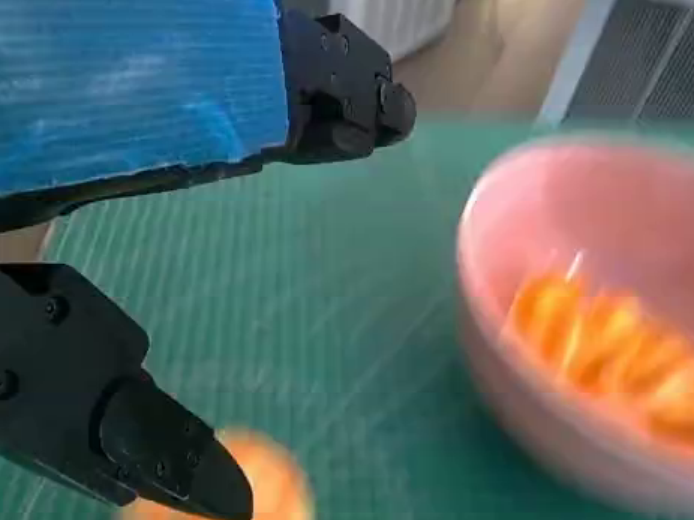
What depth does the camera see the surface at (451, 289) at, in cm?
Roughly 36.7 centimeters.
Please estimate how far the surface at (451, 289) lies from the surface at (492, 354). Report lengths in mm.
~127 millimeters
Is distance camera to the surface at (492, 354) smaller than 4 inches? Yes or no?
no
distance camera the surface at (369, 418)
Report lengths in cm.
About 30.2 centimeters.
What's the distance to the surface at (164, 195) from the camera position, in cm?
About 39.3 centimeters.
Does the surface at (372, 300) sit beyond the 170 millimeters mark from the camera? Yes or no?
yes
